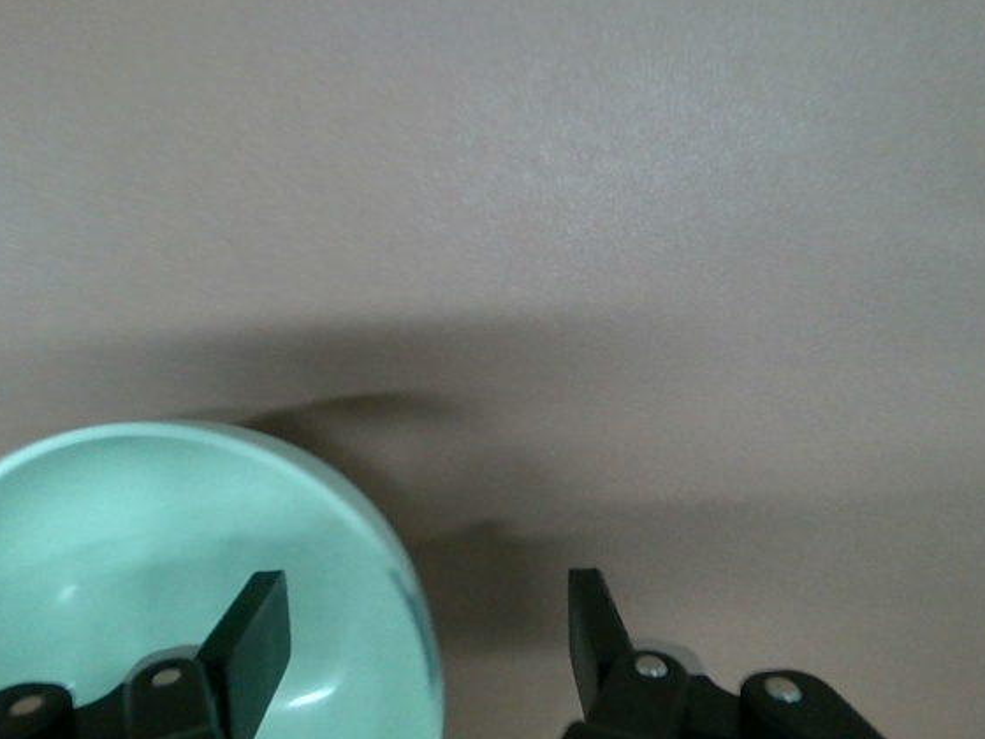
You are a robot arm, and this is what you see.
| fingertip-to-green bowl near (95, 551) distance | 11 cm |
